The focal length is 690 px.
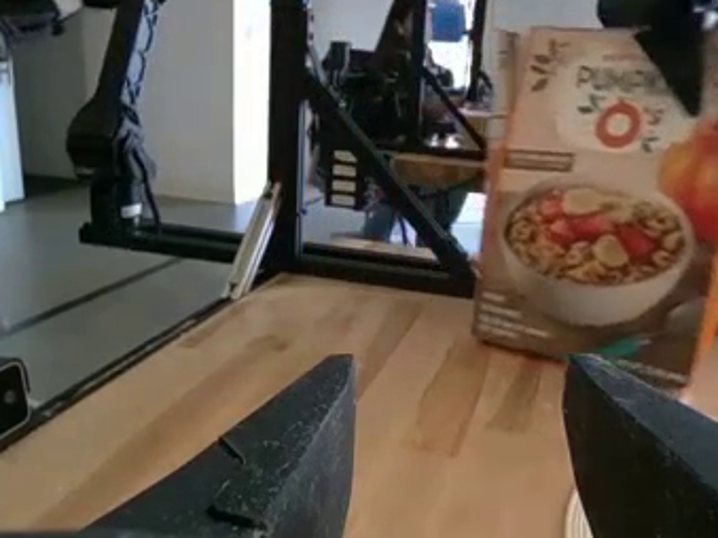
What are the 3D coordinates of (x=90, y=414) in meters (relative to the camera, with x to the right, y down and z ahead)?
(-0.184, 0.100, 0.487)

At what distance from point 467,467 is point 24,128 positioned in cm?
433.5

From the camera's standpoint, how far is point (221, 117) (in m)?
4.01

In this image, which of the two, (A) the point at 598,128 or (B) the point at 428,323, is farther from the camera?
(B) the point at 428,323

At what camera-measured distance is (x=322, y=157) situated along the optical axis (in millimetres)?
824

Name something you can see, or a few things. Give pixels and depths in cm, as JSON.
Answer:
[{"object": "bag", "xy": [617, 193], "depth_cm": 54.9}]

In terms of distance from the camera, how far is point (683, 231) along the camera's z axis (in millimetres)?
528

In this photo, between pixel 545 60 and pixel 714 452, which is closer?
pixel 714 452

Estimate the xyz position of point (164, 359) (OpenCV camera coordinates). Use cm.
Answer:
(-15.9, 7.4, 58.2)

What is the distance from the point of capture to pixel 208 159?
13.397ft

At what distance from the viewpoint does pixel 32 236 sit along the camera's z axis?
12.152 ft

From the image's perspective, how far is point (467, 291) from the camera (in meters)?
0.77

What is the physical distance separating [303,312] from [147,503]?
0.65 metres

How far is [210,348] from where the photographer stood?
606mm

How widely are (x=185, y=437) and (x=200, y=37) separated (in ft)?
12.51

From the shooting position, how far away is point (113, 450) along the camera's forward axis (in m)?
0.45

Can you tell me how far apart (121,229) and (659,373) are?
645 millimetres

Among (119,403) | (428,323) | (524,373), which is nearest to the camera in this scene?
(119,403)
